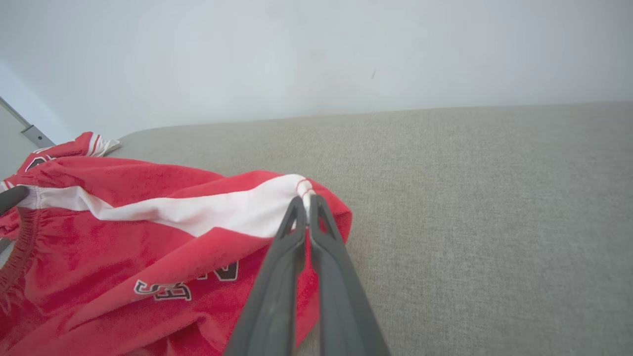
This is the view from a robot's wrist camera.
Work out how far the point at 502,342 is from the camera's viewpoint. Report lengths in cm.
13.3 centimeters.
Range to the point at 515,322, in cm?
13.8 centimeters.
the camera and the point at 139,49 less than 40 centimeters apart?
No.
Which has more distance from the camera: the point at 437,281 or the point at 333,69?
The point at 333,69.
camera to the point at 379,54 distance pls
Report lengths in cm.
42.1 centimeters.
